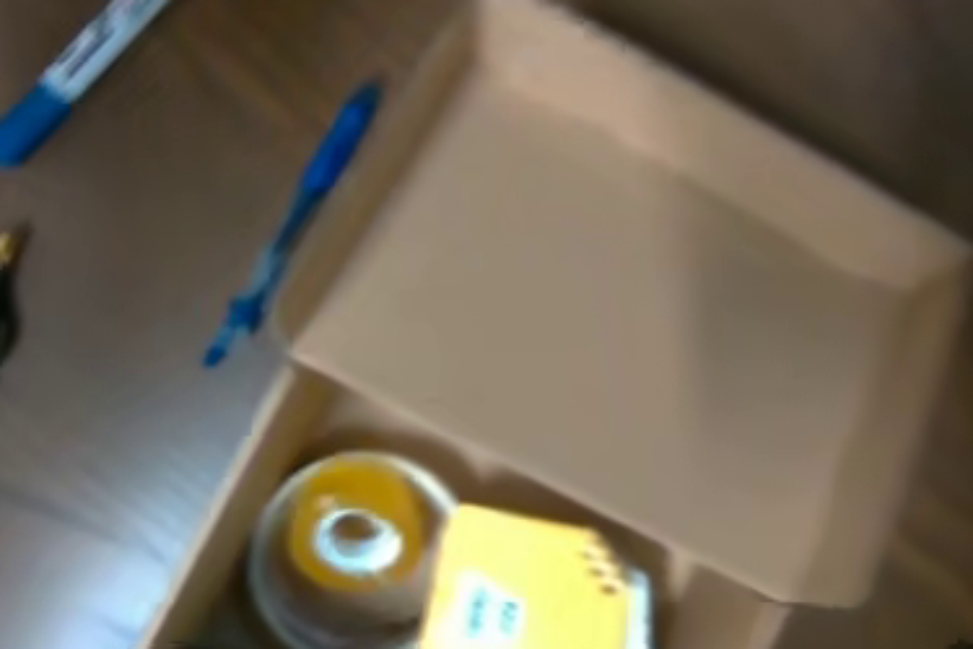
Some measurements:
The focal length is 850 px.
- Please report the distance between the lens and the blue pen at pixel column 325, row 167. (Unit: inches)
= 14.4
